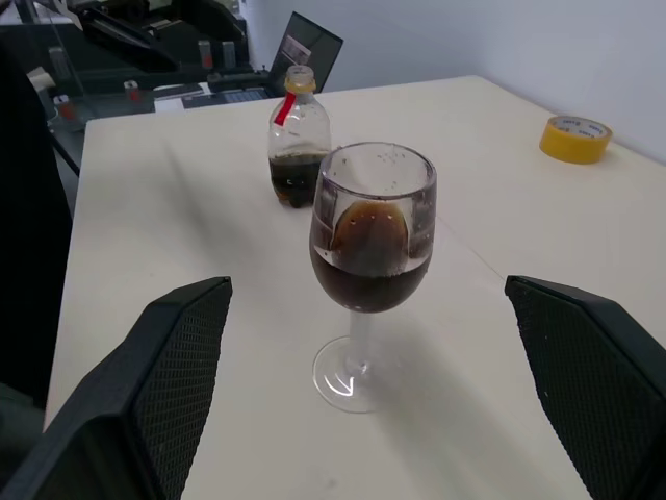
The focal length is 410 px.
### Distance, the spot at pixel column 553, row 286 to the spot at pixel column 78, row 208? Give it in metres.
Best guess: 0.523m.

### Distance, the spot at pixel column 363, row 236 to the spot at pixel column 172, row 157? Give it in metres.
Best guess: 0.468m.

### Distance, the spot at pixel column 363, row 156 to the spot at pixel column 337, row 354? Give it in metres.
Best guess: 0.173m.

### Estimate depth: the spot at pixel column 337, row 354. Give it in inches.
13.1in.

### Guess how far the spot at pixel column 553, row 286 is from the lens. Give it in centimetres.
Depth: 8.7cm.

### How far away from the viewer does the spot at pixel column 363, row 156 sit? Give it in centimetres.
Roughly 22.7cm from the viewpoint.

